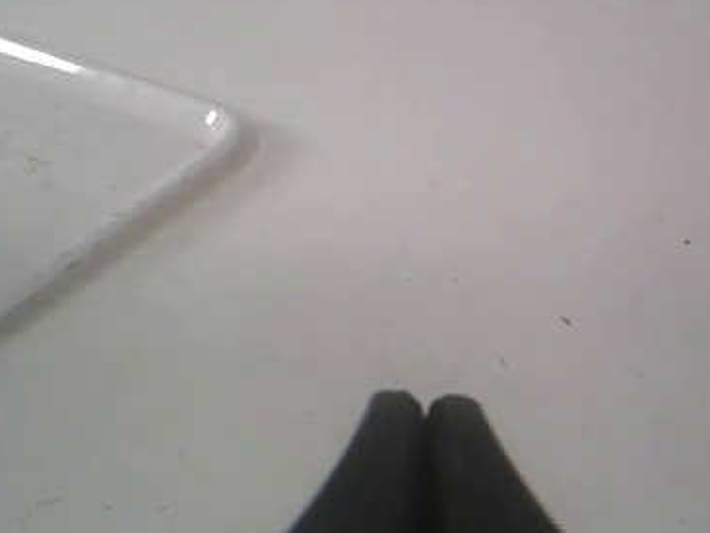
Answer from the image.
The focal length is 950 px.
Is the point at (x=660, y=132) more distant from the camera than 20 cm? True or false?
True.
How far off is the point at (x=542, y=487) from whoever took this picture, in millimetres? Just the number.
307
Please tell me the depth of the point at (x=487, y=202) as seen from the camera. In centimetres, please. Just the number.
42.8
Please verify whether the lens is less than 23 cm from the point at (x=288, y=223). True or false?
False.
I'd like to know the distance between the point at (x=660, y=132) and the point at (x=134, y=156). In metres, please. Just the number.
0.260
